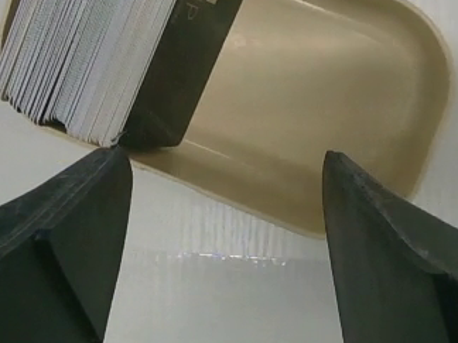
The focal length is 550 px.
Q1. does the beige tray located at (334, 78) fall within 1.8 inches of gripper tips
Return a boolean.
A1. false

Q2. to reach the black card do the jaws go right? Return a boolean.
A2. false

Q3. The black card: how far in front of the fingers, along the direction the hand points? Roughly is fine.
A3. 3 inches

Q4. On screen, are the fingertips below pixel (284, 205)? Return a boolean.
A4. false

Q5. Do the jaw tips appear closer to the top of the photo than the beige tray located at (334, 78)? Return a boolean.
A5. false

